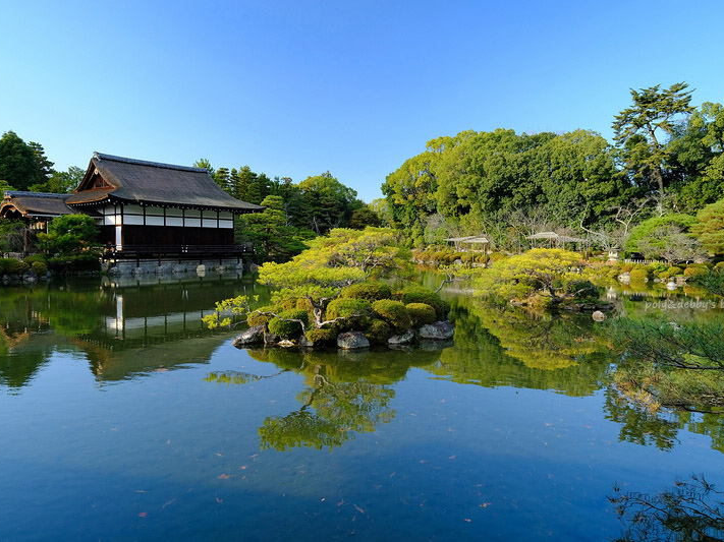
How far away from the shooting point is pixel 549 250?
15641mm

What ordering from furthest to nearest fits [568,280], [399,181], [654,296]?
[399,181] → [654,296] → [568,280]

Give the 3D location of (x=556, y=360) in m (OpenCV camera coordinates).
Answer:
(4.28, 1.97, 9.81)

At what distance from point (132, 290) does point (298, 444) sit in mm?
17229

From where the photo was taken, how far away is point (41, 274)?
74.3 feet

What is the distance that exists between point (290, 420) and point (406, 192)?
45.7 meters

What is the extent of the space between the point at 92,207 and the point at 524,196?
31650 mm

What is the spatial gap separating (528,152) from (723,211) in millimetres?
16250

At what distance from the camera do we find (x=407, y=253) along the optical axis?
1496 cm

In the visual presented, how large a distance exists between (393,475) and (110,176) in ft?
94.7

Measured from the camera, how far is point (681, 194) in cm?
2901

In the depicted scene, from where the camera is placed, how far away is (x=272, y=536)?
3946 mm

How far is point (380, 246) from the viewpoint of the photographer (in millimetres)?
13965

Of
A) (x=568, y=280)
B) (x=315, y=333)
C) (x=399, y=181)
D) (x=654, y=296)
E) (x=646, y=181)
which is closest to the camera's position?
(x=315, y=333)

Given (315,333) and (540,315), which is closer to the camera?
(315,333)

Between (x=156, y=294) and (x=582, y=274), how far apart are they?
17.3 meters

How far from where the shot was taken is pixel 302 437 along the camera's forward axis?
19.2 feet

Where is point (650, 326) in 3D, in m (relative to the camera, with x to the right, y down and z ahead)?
(2.61, 0.51, 4.05)

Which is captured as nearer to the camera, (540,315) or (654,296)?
(540,315)

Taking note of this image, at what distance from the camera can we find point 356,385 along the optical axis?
797cm

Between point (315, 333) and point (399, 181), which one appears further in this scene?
point (399, 181)

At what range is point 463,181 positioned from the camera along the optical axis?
135 feet

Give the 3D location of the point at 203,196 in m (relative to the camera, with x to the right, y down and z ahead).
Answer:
(-11.06, -5.17, 30.86)
